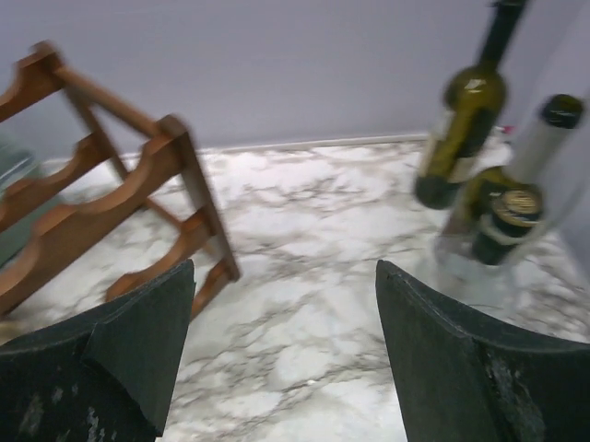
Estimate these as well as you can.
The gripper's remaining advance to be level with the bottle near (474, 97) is 29.3cm.
